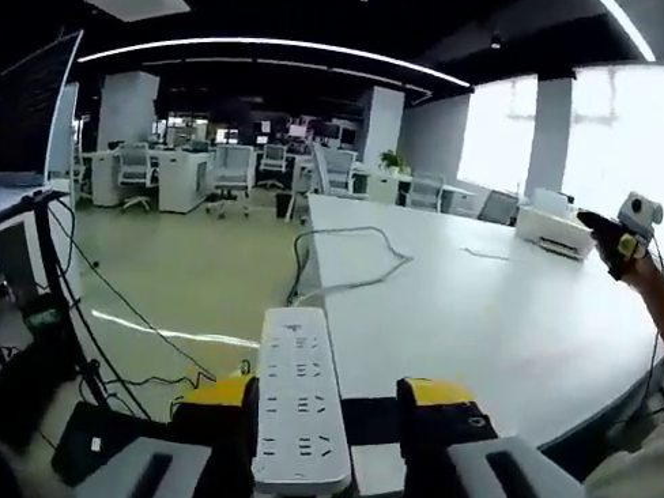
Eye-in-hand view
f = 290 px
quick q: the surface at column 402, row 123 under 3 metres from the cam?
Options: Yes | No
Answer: No
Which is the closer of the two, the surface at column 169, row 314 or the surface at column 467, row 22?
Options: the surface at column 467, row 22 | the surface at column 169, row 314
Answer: the surface at column 169, row 314
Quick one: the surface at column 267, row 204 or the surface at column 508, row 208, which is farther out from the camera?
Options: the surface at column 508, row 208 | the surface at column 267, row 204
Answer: the surface at column 267, row 204
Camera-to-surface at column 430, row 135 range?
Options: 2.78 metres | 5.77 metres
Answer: 5.77 metres
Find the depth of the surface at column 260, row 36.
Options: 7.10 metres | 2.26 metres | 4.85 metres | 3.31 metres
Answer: 3.31 metres
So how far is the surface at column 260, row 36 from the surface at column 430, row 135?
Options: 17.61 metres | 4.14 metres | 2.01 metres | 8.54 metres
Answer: 4.14 metres
